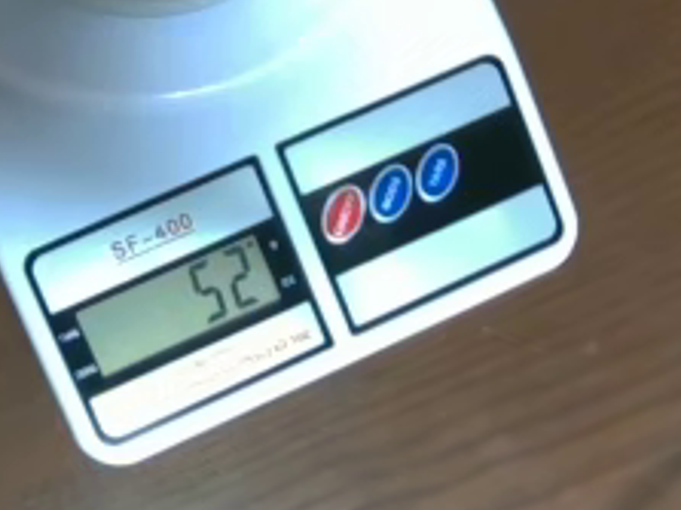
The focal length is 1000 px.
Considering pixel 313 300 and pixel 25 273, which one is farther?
pixel 313 300

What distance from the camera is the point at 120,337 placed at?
0.830ft

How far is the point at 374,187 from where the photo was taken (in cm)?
27.4

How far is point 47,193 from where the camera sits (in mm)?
247

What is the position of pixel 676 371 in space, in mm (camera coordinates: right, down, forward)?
(97, 35, 313)

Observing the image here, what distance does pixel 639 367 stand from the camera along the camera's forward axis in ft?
1.018

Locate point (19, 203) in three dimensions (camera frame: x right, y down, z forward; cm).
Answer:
(-8.2, -1.3, 24.5)

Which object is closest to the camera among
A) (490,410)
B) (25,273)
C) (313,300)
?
(25,273)

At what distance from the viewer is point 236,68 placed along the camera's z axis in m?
0.254

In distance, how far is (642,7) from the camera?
0.323 meters

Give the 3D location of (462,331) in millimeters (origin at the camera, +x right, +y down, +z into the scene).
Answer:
(33, 22, 297)

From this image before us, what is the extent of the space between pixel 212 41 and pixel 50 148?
0.162 feet

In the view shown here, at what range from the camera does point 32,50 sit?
0.226m

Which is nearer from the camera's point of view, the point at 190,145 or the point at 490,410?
the point at 190,145

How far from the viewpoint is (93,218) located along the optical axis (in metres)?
0.251

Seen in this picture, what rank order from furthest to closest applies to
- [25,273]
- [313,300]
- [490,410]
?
1. [490,410]
2. [313,300]
3. [25,273]

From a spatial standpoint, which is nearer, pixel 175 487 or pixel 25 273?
pixel 25 273

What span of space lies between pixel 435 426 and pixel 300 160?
8.7 centimetres

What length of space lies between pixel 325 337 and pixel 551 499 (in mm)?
86

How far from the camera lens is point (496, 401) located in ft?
0.976

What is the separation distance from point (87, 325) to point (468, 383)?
113 mm

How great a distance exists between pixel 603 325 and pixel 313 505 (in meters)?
0.101

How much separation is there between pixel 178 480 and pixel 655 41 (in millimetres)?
194
